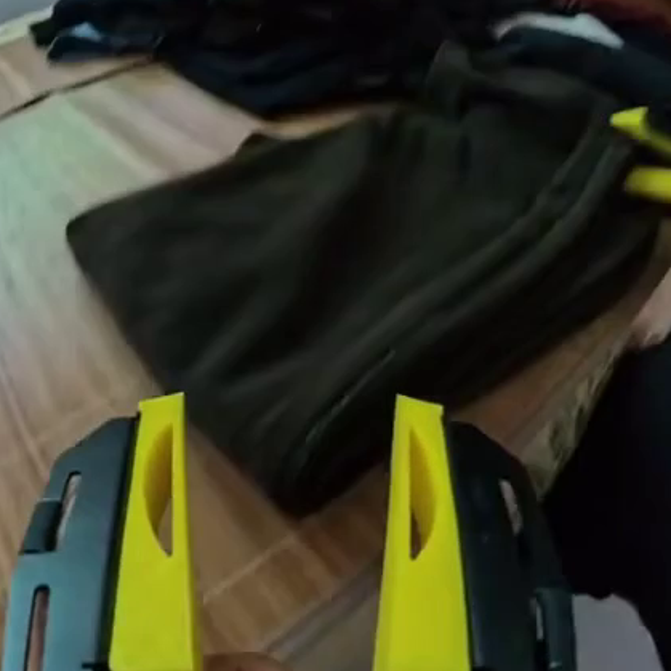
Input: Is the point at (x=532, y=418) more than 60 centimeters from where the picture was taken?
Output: no
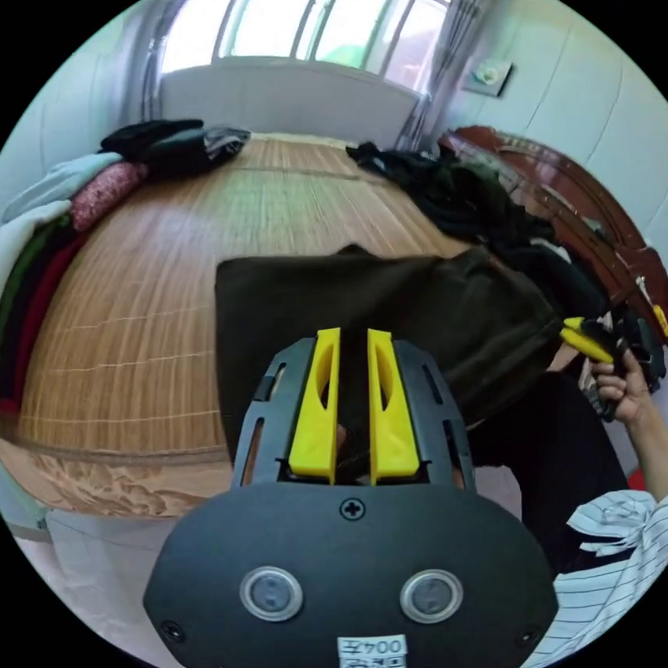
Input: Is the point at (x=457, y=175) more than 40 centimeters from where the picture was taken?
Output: yes
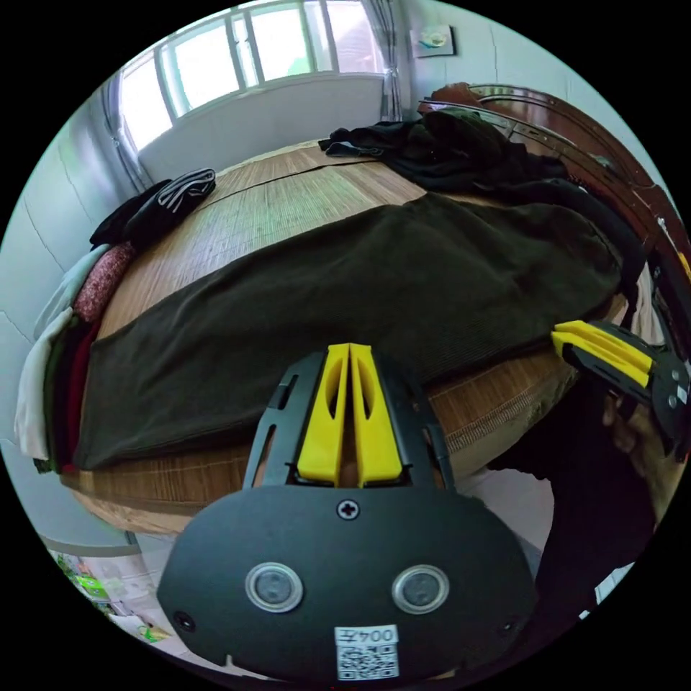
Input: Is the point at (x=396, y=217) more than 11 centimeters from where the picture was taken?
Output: yes
